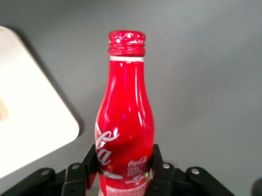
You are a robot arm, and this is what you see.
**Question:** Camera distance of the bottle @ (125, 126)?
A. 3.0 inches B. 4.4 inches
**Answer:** B. 4.4 inches

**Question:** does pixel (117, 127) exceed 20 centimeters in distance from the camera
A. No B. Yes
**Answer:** A. No

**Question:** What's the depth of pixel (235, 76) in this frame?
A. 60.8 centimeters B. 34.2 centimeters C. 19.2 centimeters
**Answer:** B. 34.2 centimeters

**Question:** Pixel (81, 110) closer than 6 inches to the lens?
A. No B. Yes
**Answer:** A. No

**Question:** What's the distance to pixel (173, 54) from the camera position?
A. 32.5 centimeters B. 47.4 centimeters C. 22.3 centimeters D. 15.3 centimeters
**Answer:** A. 32.5 centimeters

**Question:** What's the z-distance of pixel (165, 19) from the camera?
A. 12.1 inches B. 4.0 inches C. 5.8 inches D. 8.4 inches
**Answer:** A. 12.1 inches

